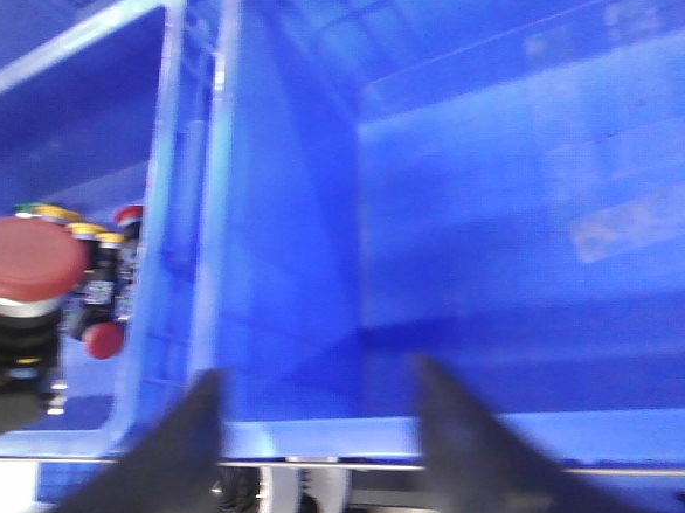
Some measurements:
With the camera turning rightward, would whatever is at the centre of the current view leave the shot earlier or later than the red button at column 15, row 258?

later

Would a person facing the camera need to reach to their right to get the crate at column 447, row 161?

no

